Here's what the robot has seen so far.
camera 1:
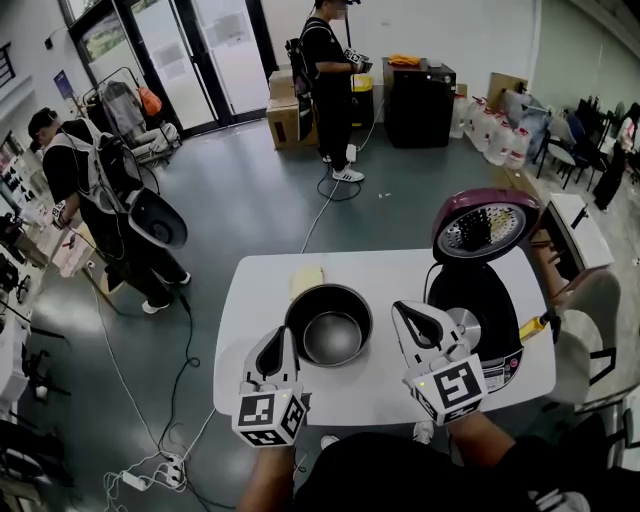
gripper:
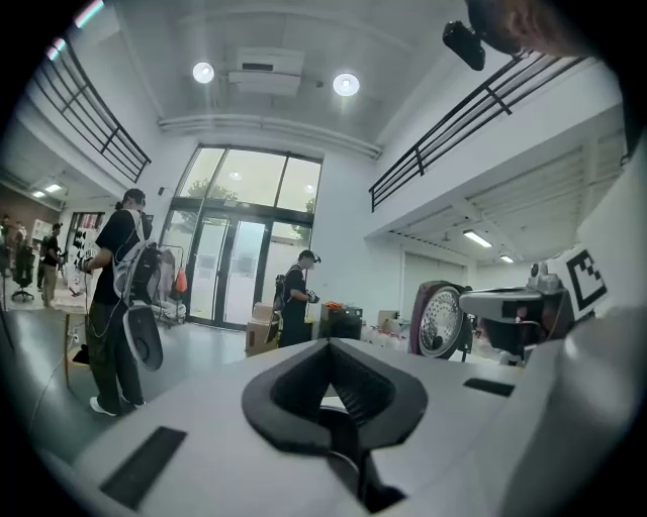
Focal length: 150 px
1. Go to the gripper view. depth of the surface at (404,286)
The camera is 12.0 feet from the surface at (404,286).
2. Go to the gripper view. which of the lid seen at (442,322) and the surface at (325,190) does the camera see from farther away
Farther: the surface at (325,190)
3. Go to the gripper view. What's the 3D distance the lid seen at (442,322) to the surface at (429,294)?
It comes to 0.5 feet.
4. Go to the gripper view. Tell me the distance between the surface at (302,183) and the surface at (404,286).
I'd say 12.1 feet.
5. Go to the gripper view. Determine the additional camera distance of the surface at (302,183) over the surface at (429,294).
The surface at (302,183) is 10.4 feet farther back.
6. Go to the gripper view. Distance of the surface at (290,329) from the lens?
The camera is 5.7 feet from the surface at (290,329).
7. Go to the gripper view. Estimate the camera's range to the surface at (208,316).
The surface at (208,316) sits about 8.7 feet away.
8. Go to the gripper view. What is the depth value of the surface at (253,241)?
About 10.2 feet from the camera.
